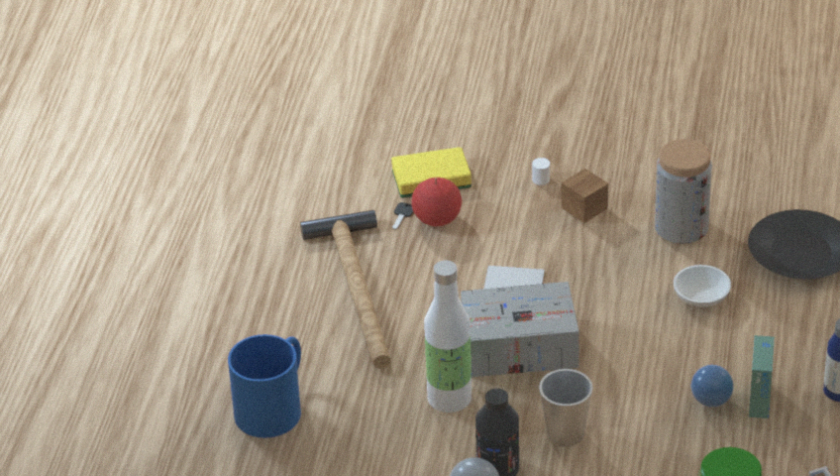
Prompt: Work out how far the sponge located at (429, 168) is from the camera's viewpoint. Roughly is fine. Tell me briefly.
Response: Roughly 3.8m.

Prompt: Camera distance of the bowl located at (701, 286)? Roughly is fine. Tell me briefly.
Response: 3.6m, roughly.

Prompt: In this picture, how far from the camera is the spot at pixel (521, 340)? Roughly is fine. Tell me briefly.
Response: The depth is 3.5m.

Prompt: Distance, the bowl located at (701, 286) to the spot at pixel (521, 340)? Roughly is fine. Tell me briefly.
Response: I'd say 0.3m.

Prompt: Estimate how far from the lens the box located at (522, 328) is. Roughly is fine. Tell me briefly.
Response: 3.5m.

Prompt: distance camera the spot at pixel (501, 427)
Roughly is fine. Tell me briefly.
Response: The camera is 3.3m from the spot at pixel (501, 427).

